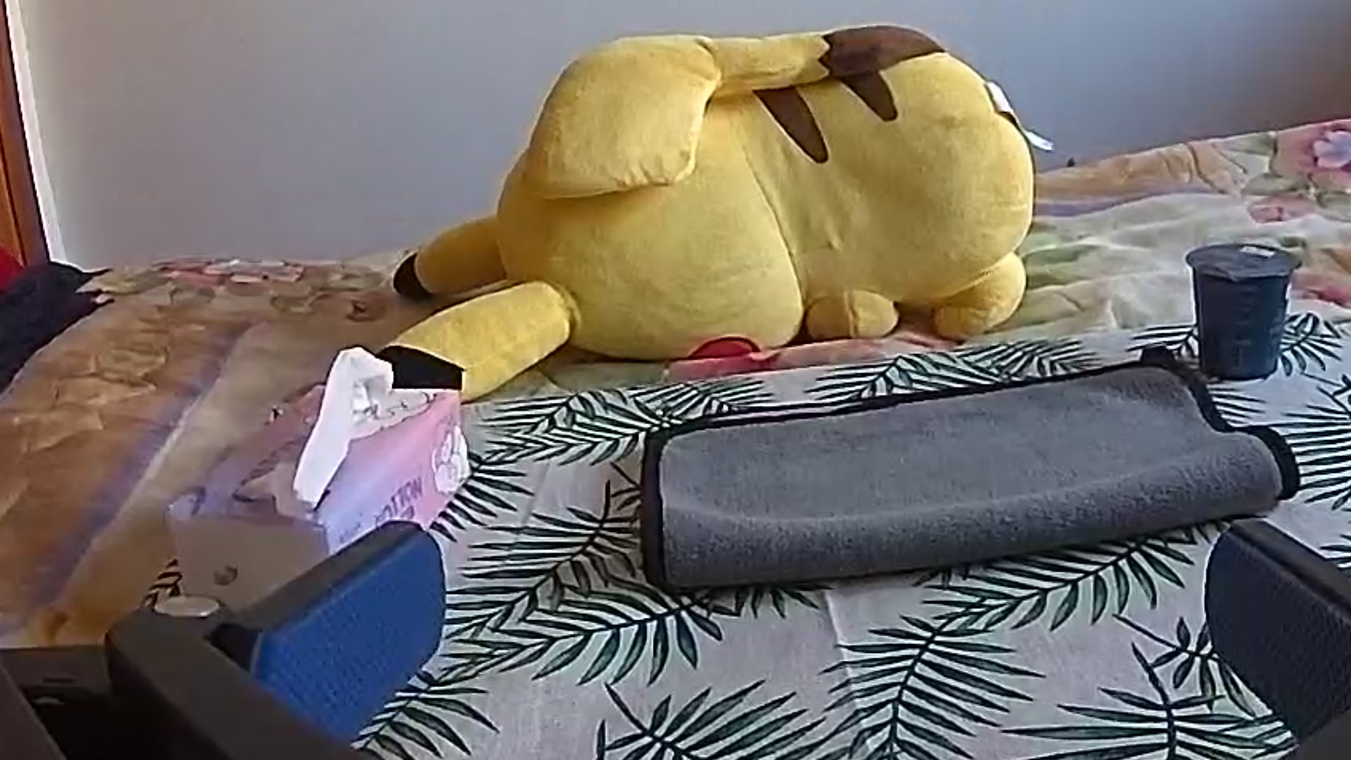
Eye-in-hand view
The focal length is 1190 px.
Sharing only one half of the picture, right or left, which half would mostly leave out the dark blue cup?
Left
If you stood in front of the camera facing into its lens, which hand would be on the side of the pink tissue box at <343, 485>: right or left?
Right
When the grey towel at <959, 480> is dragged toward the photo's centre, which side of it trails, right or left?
Right
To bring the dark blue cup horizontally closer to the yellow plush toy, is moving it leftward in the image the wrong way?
No
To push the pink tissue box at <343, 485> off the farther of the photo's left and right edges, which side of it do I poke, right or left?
Left
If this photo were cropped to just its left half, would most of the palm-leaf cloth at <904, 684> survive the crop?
No
